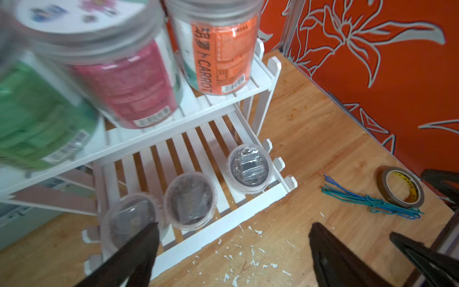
Given the gripper's current pointing direction, how far ahead of the fingertips is the container @ (215, 27)? 82 mm
how much left or right till im lined up with the container @ (215, 27) Left: 12 mm
In the wrist cam view, is the container @ (215, 27) up or down from where the gripper points, and by how much? Up: 104 mm
